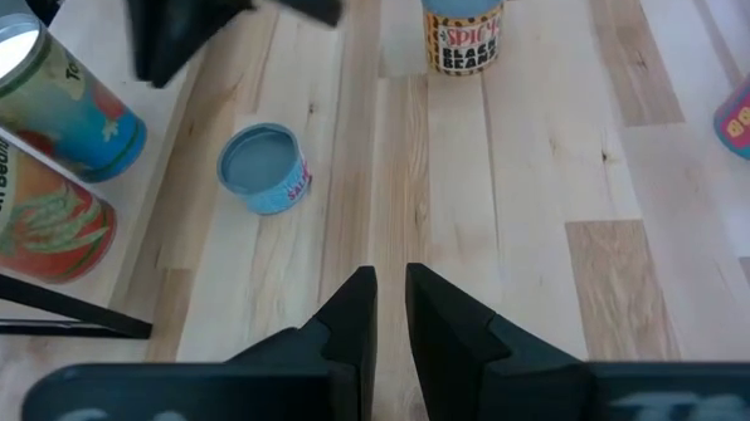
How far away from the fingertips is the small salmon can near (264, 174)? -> 222 mm
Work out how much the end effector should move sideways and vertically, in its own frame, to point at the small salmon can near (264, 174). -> left by 77 mm, down by 24 mm
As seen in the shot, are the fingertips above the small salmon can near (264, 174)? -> no
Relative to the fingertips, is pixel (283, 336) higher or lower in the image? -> lower
